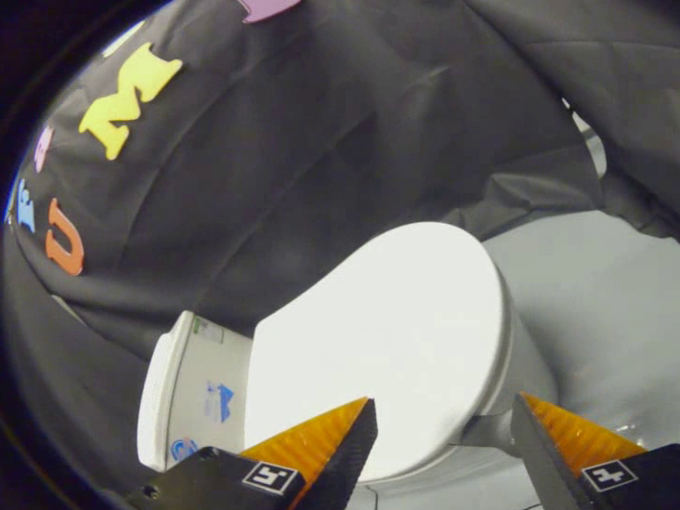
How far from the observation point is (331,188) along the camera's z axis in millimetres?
953

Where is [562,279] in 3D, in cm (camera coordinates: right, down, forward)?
(47.7, 5.4, 51.9)

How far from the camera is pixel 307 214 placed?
996 millimetres

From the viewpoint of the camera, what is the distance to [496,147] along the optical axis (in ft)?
2.468

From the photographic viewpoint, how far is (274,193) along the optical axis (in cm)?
93.8

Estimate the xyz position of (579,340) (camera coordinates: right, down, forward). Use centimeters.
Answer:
(44.3, 18.7, 41.2)

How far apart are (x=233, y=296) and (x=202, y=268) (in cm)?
19.5

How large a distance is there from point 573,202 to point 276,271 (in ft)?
3.417

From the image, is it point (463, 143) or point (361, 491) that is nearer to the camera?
point (361, 491)

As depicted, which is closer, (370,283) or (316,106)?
(370,283)

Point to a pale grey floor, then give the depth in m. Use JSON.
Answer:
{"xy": [658, 330], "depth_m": 0.286}

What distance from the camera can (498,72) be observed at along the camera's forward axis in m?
0.559

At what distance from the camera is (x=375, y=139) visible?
0.871 m

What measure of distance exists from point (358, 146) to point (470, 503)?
1073 mm

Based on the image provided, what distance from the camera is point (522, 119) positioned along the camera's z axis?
629 millimetres

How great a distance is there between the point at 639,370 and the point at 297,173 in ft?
3.390

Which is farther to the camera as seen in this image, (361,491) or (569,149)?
(569,149)

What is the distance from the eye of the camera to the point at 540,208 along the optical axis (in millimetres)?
732
